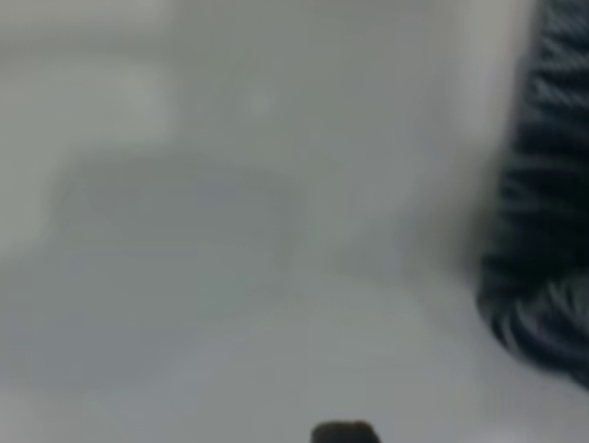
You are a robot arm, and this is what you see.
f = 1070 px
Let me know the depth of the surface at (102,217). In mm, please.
277
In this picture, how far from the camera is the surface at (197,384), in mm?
285
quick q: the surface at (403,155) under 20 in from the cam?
Yes
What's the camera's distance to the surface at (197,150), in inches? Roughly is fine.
11
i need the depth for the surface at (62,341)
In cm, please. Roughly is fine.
28
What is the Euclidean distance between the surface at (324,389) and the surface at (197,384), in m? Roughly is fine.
0.03
